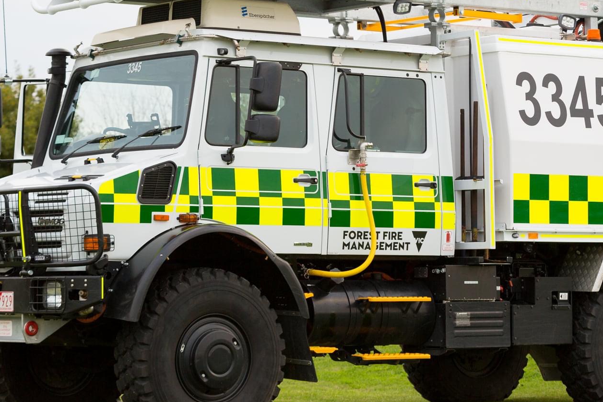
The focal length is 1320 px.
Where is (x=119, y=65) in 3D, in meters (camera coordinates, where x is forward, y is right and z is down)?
(10.58, -1.45, -1.08)

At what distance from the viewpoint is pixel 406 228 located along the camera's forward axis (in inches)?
424

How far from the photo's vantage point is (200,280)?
962 cm

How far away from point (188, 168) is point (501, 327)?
10.7ft

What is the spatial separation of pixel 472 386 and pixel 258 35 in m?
4.89

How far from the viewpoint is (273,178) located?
1009cm

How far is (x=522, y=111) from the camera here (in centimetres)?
1112

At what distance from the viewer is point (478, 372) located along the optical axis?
1335cm

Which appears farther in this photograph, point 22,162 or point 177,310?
point 22,162

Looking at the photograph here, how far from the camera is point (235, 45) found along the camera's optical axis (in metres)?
10.1

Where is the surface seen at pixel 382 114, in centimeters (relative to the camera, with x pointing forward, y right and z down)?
(1081, 67, -71)

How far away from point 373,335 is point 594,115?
2804mm

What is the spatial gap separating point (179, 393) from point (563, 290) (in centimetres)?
390

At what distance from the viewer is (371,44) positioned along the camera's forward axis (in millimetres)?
10799

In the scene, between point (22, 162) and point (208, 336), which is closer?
point (208, 336)

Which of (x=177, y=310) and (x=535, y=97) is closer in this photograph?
(x=177, y=310)

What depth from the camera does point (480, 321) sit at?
1117cm

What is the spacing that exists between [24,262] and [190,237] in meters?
1.25

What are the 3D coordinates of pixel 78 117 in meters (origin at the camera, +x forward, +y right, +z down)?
(10.74, -1.79, -0.67)

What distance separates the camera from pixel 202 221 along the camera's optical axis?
9.79m

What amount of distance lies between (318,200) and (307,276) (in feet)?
2.16
